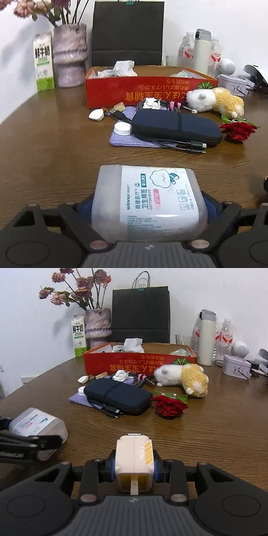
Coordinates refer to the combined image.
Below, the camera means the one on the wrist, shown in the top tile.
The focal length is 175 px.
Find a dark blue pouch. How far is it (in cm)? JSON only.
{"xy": [177, 127], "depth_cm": 24.6}
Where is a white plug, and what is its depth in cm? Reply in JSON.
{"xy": [96, 115], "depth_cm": 31.3}
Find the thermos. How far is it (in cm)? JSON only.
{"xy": [201, 51], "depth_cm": 54.3}
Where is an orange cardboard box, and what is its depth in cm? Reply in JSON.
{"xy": [147, 91], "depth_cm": 37.2}
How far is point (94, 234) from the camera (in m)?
0.066
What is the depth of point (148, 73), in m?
0.553
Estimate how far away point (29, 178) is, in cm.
18.2
